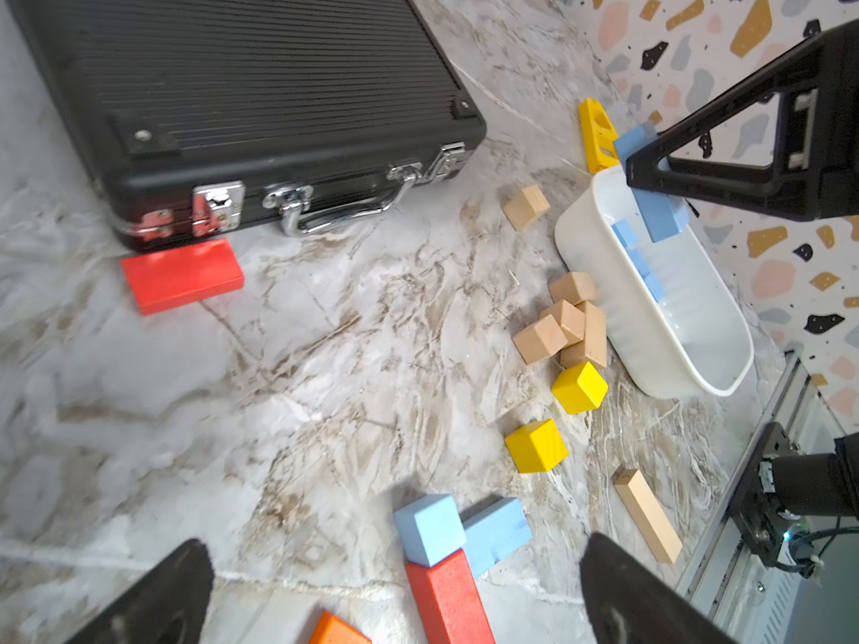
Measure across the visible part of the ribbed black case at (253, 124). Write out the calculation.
Actual span: about 28.9 cm
Edges: (66, 124), (484, 124)
Span in pixels = 484 - 66 = 418 px
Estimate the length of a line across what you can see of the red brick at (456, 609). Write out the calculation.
Actual span: about 3.7 cm
Edges: (422, 621), (481, 602)
Span in pixels = sqrt((481 - 422)^2 + (621 - 602)^2) = 62 px
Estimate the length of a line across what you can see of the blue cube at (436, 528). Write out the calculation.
Actual span: about 3.9 cm
Edges: (401, 540), (460, 521)
Span in pixels = sqrt((460 - 401)^2 + (540 - 521)^2) = 62 px
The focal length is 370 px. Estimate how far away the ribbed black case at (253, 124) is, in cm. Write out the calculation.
Distance from the camera = focal length * actual span / span in pixels = 370 * 28.9 / 418 = 25.6 cm
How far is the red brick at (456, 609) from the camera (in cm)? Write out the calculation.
Distance from the camera = focal length * actual span / span in pixels = 370 * 3.7 / 62 = 22.1 cm
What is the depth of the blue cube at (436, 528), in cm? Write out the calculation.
Distance from the camera = focal length * actual span / span in pixels = 370 * 3.9 / 62 = 23.3 cm
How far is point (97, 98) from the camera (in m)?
0.187
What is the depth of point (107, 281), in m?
0.219
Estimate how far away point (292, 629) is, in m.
0.204
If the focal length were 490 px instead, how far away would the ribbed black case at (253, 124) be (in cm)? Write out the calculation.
Distance from the camera = focal length * actual span / span in pixels = 490 * 28.9 / 418 = 33.9 cm
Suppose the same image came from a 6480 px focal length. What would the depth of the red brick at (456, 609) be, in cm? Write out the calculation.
Distance from the camera = focal length * actual span / span in pixels = 6480 * 3.7 / 62 = 386.7 cm
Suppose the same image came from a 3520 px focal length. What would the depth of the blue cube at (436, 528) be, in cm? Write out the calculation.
Distance from the camera = focal length * actual span / span in pixels = 3520 * 3.9 / 62 = 221.4 cm
